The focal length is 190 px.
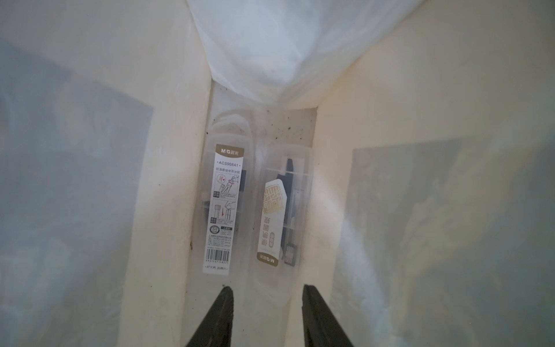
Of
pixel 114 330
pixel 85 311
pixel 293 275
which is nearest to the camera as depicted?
pixel 85 311

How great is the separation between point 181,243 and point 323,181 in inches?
5.31

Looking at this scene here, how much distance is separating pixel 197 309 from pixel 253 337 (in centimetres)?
6.2

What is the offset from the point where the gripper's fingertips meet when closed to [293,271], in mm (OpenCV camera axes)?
(23, 27, 90)

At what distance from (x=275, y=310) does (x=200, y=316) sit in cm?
7.5

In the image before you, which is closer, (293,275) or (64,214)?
(64,214)

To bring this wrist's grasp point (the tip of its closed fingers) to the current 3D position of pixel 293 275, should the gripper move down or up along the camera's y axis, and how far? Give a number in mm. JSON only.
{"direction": "down", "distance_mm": 31}

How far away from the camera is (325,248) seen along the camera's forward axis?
0.155 metres

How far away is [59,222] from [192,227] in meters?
0.101

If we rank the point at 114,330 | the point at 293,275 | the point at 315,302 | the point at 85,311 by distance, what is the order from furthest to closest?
the point at 293,275 → the point at 114,330 → the point at 85,311 → the point at 315,302

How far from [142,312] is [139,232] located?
6.7 centimetres

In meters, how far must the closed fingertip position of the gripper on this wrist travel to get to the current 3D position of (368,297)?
0.061

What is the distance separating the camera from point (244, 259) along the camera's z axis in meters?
0.182

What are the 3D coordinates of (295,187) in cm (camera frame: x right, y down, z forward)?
(2.5, 0.3, 17.9)

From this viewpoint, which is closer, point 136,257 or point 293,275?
point 136,257

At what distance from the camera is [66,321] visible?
0.331 feet

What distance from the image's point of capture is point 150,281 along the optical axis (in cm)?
15.3

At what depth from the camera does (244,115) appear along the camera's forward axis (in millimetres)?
174

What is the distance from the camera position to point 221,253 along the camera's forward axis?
17.7cm

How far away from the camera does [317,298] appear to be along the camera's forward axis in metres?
0.083

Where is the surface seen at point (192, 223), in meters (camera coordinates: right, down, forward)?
(-0.070, 0.034, 0.180)

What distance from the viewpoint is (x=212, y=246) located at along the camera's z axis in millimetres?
176

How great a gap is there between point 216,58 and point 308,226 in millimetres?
139

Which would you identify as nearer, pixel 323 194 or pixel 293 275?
pixel 323 194

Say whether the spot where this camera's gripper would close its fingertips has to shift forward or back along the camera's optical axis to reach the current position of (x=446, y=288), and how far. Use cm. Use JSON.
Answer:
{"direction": "back", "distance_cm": 2.4}

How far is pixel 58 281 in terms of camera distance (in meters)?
0.092

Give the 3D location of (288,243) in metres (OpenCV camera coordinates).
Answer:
(0.017, 0.050, 0.175)
